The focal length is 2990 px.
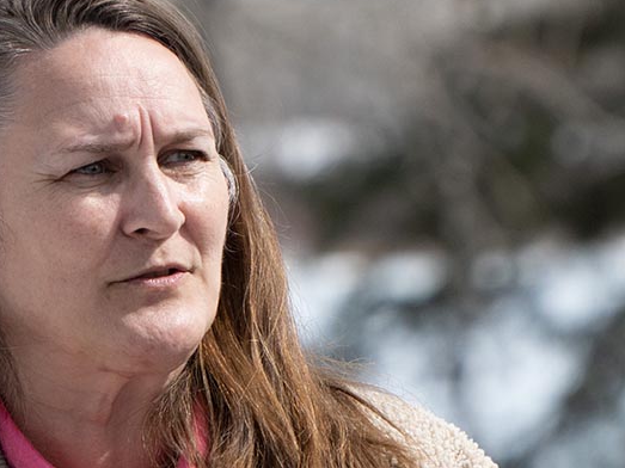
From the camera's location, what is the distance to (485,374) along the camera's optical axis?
46.4ft

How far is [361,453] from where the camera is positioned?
3876mm

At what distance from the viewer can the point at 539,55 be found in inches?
518

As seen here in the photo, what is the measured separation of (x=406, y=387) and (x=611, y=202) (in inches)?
345

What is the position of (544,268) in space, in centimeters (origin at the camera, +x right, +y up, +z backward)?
(108, -16, -1393)

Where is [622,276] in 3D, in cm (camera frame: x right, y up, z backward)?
(140, -19, -1360)

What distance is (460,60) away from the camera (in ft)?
44.0

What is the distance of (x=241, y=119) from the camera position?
516 inches

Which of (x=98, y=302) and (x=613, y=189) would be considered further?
(x=613, y=189)

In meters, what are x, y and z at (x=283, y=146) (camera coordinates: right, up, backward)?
(-0.14, 0.42, -14.16)

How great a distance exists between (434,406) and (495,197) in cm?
142

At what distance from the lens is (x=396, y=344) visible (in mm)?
14373

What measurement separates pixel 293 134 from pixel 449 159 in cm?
121

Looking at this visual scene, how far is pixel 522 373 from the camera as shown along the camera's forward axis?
1438 cm

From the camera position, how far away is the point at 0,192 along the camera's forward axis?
3701mm

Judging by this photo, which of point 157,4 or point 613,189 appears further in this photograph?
point 613,189

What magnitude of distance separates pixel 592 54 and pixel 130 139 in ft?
32.2

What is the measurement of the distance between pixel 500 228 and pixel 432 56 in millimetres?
828

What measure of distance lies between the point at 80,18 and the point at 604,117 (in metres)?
9.38

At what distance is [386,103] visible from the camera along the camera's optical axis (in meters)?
13.6

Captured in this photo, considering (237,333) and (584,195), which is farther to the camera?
(584,195)
